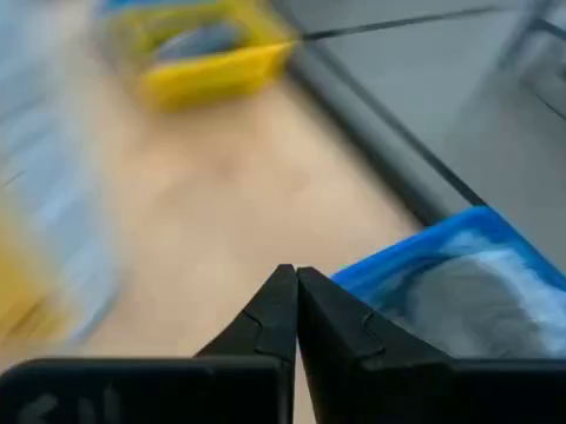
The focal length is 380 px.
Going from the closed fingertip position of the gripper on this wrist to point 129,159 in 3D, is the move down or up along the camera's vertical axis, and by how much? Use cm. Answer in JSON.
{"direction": "up", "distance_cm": 6.8}

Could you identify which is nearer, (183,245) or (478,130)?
(183,245)

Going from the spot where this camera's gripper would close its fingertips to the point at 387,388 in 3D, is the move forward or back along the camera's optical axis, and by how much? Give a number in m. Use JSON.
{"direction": "back", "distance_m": 0.061}

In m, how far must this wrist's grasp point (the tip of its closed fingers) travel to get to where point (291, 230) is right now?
0.227

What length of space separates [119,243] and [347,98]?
5.826ft

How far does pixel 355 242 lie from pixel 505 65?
8.524ft

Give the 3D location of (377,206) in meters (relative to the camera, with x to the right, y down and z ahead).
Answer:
(0.088, -0.005, 0.364)

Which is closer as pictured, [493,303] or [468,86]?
[493,303]

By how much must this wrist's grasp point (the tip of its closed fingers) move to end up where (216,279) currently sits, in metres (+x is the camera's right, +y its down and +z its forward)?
(-0.053, 0.032, 0.177)

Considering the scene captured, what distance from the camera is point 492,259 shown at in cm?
26.5

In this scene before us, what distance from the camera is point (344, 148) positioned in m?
0.393

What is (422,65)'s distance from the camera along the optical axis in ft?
7.385

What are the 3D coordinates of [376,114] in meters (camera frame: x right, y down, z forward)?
(0.446, -0.467, 1.877)

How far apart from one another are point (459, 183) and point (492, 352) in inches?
62.00

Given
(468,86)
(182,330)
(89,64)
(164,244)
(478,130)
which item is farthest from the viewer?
(468,86)

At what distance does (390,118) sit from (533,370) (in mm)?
1955

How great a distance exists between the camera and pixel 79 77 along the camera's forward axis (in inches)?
15.88

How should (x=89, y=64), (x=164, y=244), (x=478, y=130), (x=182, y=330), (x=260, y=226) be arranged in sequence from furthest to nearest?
1. (x=478, y=130)
2. (x=89, y=64)
3. (x=260, y=226)
4. (x=164, y=244)
5. (x=182, y=330)

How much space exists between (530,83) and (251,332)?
2781 mm

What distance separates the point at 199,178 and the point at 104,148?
0.097m

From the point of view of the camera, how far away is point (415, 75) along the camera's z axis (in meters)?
2.163

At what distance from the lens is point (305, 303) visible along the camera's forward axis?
0.085 metres

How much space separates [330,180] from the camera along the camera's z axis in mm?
382

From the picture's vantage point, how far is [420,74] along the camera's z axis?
217.9 centimetres

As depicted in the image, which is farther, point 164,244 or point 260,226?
point 260,226

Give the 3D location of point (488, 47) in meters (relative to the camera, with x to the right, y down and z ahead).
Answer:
(1.303, -1.046, 2.520)

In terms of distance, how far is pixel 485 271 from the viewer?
0.261 metres
